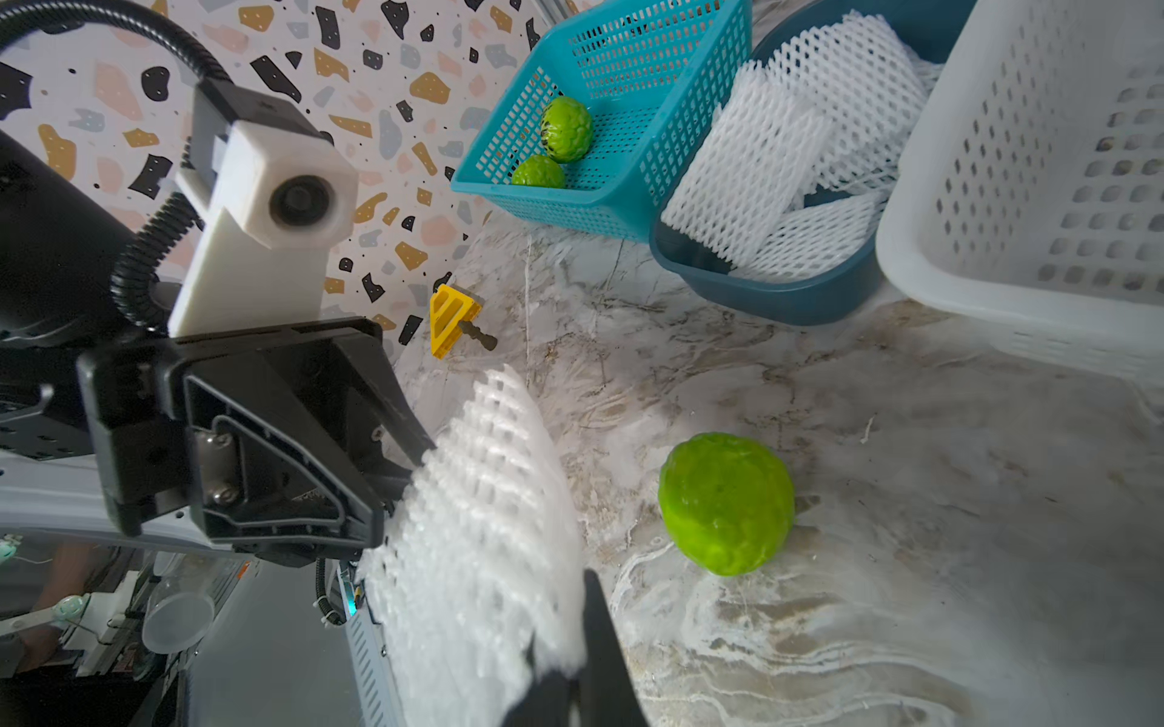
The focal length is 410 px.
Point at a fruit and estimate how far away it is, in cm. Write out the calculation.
Location: (725, 486)
Edges: (668, 531), (786, 471)
Apparent span = sqrt((786 - 668)^2 + (531 - 471)^2) = 132 px
True span ≈ 7.1 cm
Distance = focal length * true span / apparent span = 410 * 7.1 / 132 = 22.1 cm
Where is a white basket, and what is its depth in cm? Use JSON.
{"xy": [1020, 233], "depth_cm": 22.3}
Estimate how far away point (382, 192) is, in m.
0.671
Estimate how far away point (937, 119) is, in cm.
18.4
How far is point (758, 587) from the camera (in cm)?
24.2
